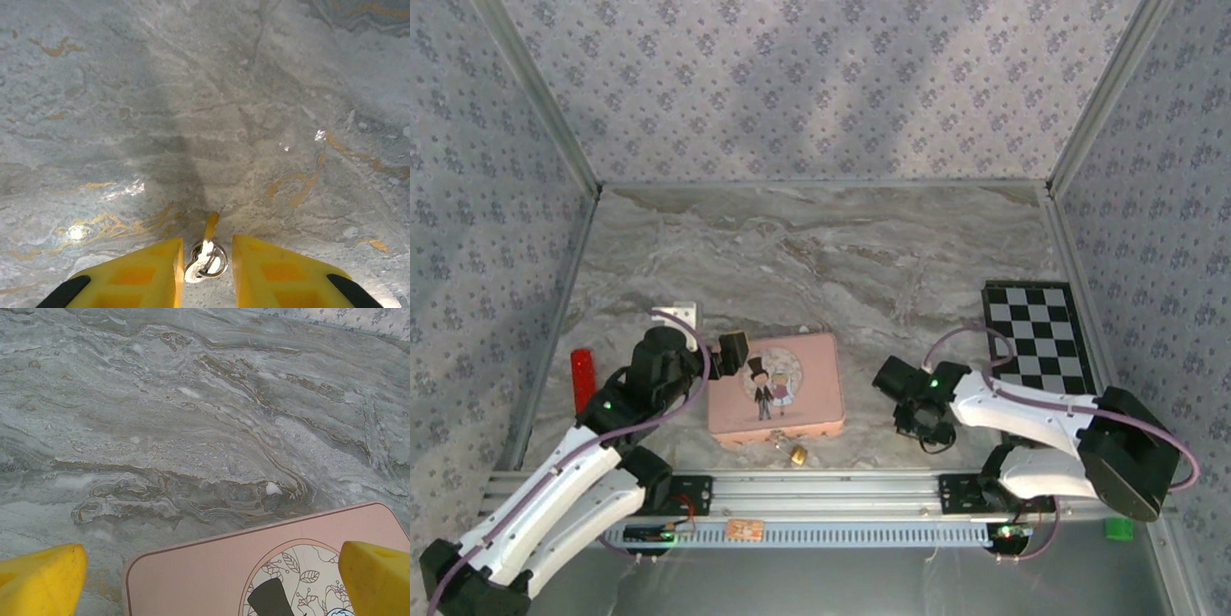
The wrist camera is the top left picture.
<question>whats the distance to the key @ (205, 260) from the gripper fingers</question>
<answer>0.4 inches</answer>
